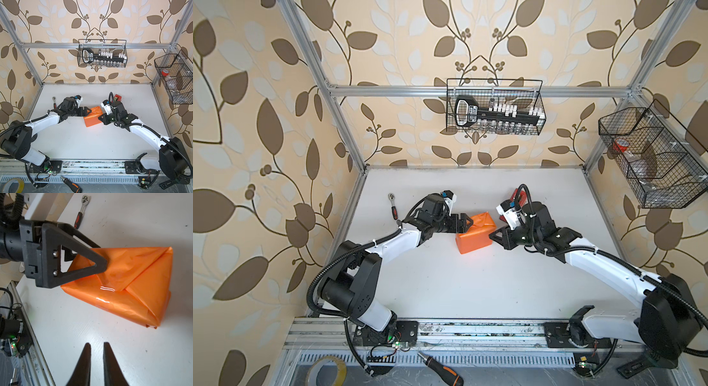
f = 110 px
[INFO] offset from gripper axis to the paper seen at (x=131, y=280): right: 3.9 cm, up: 4.0 cm
[INFO] TCP to the paper seen at (x=131, y=280) along tool axis: 4.8 cm
